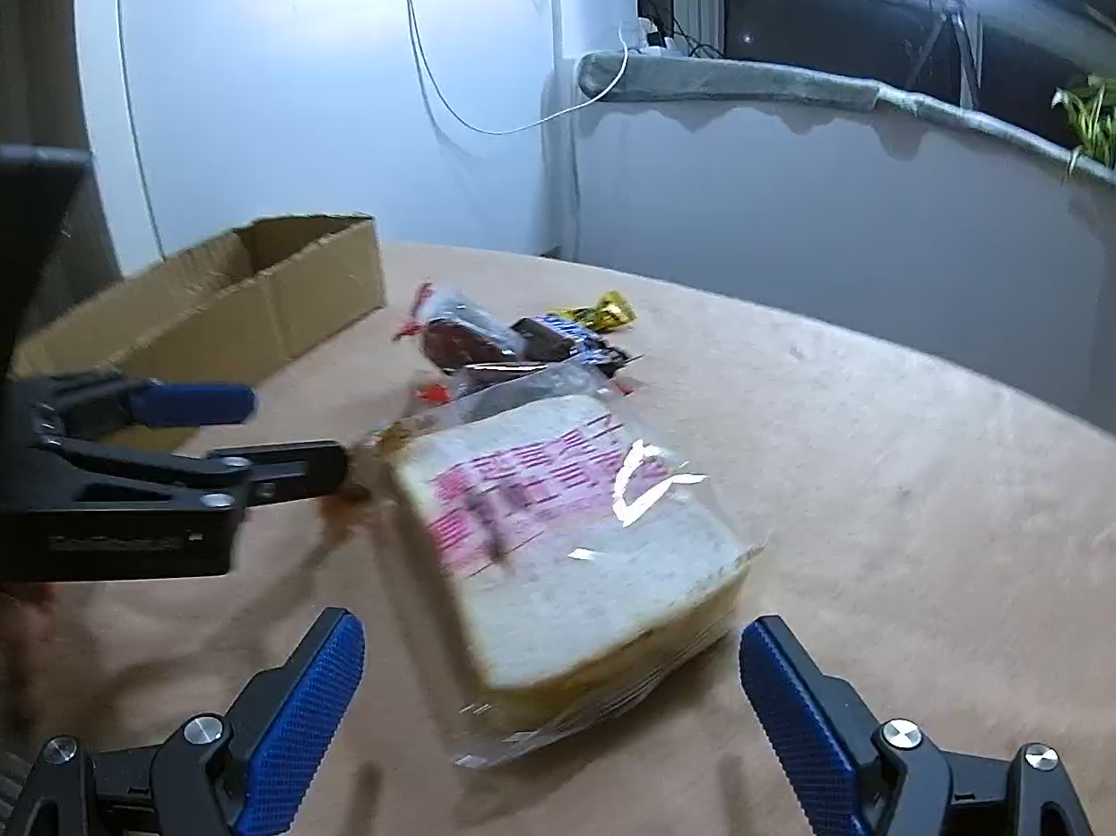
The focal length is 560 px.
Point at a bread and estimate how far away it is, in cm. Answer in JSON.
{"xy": [566, 598], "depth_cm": 13.4}
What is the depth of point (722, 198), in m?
0.671
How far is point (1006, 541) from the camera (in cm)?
17.6
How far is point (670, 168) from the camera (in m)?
0.686
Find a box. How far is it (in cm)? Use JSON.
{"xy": [257, 295], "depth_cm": 26.0}
